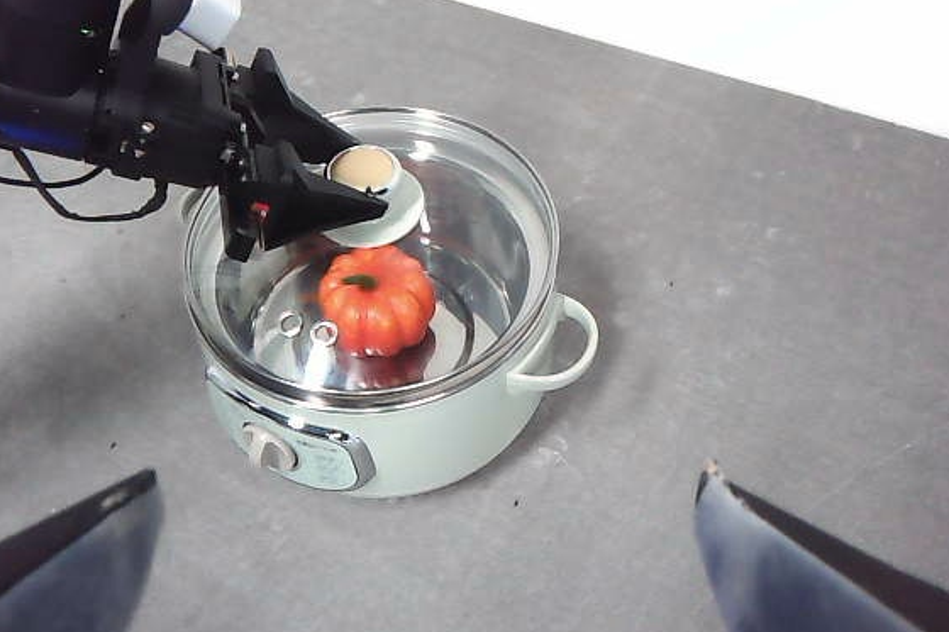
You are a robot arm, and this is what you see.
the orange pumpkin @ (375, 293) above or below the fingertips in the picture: Above
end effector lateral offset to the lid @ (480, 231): Right by 3.6cm
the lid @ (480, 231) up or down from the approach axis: Down
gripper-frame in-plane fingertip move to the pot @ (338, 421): Left by 5.2cm, down by 12.4cm
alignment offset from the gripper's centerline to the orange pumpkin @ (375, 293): Left by 3.7cm, down by 8.1cm
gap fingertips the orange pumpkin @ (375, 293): 38.0cm
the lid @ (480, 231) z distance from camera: 55.3cm
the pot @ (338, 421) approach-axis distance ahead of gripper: 27.0cm
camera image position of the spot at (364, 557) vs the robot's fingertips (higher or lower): Lower
